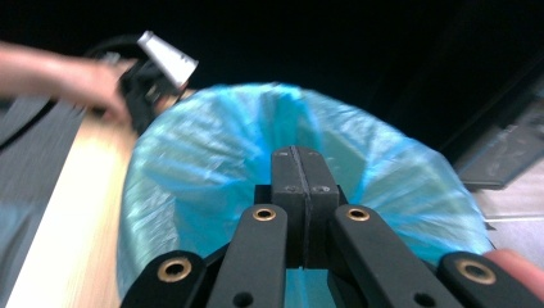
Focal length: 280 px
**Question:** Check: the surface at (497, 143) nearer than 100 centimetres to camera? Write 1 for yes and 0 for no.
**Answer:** 0

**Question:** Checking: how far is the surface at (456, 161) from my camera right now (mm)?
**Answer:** about 1385 millimetres

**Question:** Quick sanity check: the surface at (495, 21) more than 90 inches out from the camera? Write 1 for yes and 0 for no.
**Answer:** 0

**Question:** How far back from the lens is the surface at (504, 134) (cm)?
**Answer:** about 131.6 centimetres

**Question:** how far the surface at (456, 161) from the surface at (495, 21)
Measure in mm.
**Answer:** about 632 millimetres

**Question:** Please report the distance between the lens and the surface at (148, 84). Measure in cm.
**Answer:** about 37.6 centimetres

